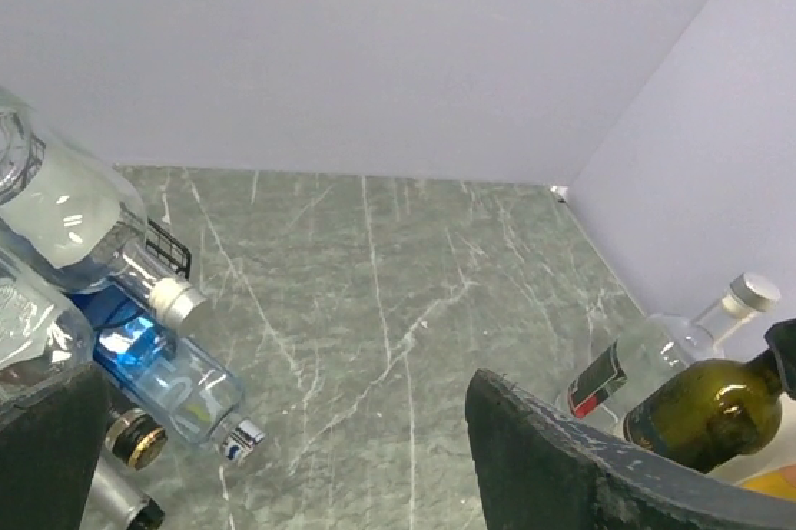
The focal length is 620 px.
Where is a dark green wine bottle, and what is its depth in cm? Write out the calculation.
Location: (706, 421)
Endpoints: (687, 368), (726, 460)
Apparent size = √((726 - 687)² + (460 - 368)²) = 100 px
True size ≈ 7.1 cm
Depth = focal length · true size / apparent size = 620 · 7.1 / 100 = 44.0 cm
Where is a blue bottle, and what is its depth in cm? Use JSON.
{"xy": [179, 383], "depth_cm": 46.7}
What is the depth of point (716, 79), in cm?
76.8
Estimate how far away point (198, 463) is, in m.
0.51
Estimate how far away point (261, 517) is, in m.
0.50
